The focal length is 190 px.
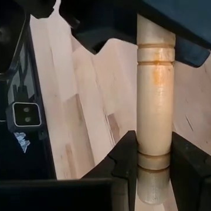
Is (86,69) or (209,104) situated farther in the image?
(86,69)

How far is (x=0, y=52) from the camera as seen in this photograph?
0.401 ft

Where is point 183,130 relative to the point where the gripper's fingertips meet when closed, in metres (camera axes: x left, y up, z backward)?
(-0.057, -0.009, -0.091)

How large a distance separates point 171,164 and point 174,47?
0.053 meters

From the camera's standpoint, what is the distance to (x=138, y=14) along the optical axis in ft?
0.266

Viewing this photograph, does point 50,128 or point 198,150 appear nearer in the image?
point 198,150

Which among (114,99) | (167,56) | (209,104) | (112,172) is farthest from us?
(114,99)

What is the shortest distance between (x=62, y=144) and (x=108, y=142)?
10.3 cm

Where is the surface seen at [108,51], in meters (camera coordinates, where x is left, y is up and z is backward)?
(-0.006, 0.079, -0.279)

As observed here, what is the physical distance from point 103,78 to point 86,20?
16.3 cm

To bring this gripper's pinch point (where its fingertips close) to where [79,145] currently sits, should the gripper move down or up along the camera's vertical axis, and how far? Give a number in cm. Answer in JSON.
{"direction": "down", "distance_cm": 4.4}

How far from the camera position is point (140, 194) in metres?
0.095

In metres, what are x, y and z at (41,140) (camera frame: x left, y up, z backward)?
(0.114, -0.064, -0.371)

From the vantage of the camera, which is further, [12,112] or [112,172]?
[12,112]

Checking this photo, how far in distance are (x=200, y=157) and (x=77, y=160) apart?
259 millimetres

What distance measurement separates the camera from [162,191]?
91 mm

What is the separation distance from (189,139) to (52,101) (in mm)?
254

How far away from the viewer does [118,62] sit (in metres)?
0.265

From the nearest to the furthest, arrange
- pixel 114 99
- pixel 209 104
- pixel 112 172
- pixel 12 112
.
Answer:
pixel 112 172, pixel 209 104, pixel 114 99, pixel 12 112

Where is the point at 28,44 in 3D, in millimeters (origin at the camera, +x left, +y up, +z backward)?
(161, 131, -434)

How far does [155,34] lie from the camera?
0.079m

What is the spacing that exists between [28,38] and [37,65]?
7.9 centimetres

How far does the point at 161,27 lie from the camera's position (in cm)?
7.8

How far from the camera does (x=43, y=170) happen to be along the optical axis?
0.367 m

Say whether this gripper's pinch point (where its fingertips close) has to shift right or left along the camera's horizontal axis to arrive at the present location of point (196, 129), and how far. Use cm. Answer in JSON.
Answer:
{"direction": "right", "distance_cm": 6.7}

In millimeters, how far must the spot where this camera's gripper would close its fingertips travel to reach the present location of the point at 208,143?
107

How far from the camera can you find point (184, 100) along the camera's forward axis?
199mm
